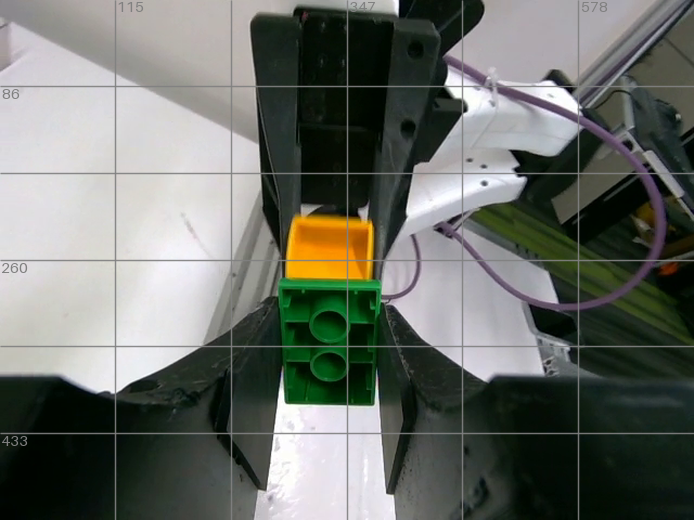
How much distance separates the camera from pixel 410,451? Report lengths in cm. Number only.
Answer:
7.9
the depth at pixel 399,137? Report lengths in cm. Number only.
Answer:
19.4
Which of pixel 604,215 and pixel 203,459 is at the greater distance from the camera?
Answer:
pixel 604,215
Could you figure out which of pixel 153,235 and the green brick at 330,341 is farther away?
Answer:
pixel 153,235
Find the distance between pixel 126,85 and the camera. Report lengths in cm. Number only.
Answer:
64.6
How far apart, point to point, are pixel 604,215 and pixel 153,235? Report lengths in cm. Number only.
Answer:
350.7
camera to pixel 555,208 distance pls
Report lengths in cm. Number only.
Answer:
350.8
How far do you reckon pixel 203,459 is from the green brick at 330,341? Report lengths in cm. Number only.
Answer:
7.2
